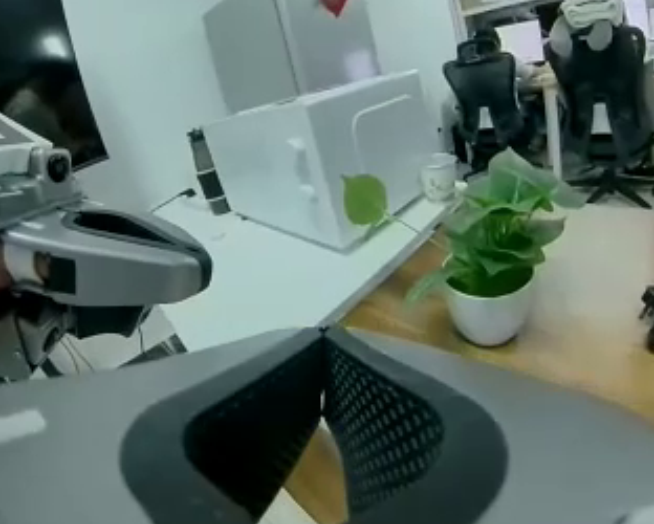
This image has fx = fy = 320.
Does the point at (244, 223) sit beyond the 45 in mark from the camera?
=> No
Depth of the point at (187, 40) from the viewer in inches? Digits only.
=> 42.8
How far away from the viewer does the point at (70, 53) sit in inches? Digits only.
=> 24.6
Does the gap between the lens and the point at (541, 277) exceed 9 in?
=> Yes
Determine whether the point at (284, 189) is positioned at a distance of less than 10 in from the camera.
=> No
